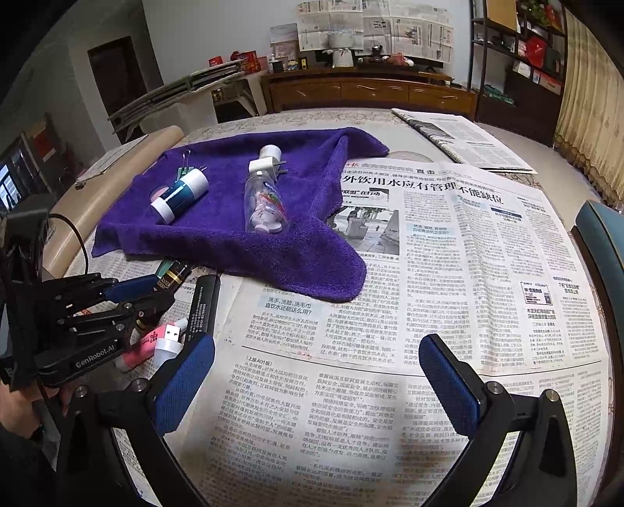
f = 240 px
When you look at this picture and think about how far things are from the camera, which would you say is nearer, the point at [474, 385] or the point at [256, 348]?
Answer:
point at [474, 385]
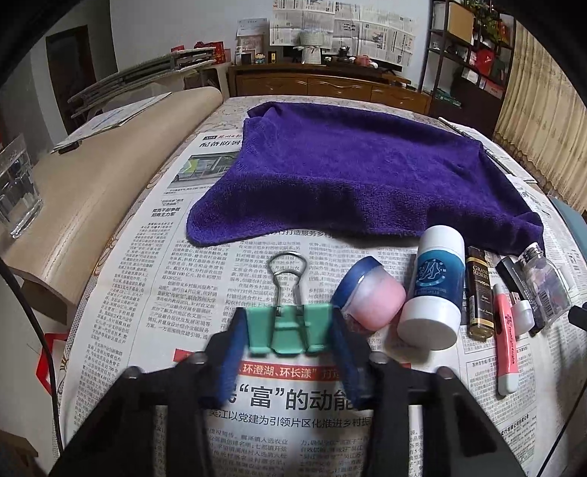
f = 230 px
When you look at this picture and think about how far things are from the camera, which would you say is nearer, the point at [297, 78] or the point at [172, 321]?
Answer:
point at [172, 321]
